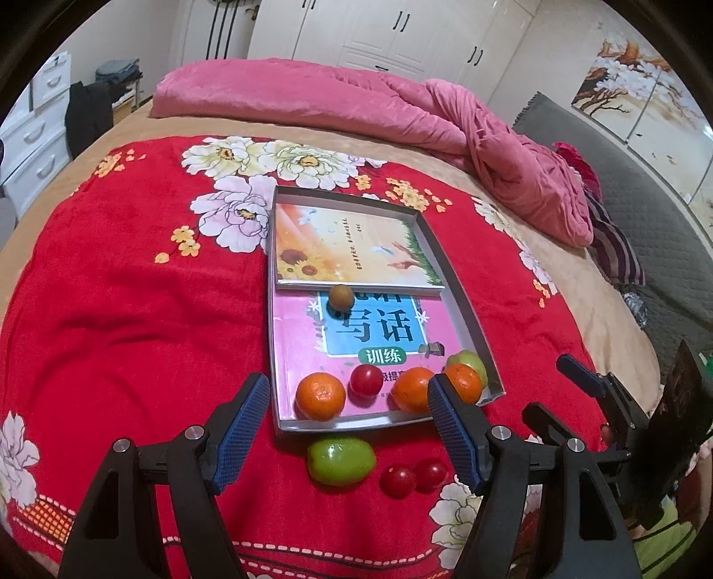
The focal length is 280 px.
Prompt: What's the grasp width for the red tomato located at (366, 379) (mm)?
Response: 28

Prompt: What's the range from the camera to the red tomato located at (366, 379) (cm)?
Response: 21.8

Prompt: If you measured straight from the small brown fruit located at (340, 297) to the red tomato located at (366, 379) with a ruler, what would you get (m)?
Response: 0.085

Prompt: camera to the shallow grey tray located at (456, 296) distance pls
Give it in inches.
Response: 12.9

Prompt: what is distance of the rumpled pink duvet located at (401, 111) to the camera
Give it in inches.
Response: 24.7

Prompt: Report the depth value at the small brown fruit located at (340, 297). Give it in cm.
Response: 26.5

